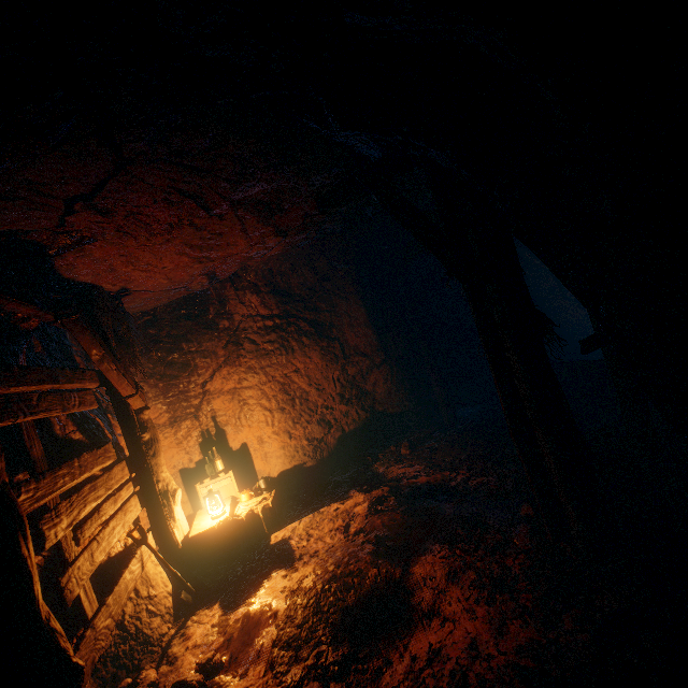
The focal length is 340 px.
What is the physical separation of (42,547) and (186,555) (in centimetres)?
304

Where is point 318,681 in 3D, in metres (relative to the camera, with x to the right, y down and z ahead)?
(-0.21, 2.84, 2.90)

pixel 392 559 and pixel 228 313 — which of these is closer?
pixel 392 559

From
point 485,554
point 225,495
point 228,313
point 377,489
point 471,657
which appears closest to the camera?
point 471,657

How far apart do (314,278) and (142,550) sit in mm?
5516

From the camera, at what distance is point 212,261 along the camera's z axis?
5.55 meters

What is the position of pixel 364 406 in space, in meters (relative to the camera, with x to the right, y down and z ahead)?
(0.50, 1.49, 8.17)

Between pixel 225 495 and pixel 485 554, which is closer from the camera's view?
pixel 485 554

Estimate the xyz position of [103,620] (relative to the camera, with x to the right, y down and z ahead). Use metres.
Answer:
(-2.11, 2.44, 3.03)

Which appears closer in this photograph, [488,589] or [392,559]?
[488,589]

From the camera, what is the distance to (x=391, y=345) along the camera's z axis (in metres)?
8.23

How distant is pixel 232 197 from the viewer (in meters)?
3.66

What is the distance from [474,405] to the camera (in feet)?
28.5

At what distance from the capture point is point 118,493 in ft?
13.7

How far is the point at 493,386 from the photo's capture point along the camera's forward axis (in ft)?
28.7

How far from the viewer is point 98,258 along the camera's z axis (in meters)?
4.30

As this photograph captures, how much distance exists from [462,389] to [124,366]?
24.2 ft

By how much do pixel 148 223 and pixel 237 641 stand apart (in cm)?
449

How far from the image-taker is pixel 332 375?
782 centimetres

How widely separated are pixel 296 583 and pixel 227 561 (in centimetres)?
176

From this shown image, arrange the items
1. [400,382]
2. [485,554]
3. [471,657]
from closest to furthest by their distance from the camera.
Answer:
1. [471,657]
2. [485,554]
3. [400,382]

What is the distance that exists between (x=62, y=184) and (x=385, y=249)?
569 cm

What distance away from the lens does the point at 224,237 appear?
4.69 m
